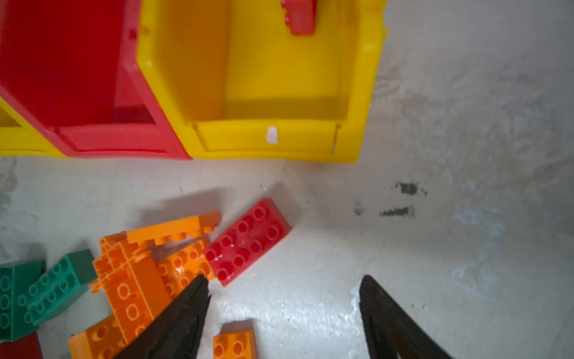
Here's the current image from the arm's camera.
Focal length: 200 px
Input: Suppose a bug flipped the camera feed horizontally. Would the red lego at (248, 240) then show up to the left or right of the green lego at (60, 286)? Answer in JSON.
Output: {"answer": "left"}
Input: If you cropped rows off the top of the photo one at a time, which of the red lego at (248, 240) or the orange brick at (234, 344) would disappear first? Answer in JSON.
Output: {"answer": "the red lego"}
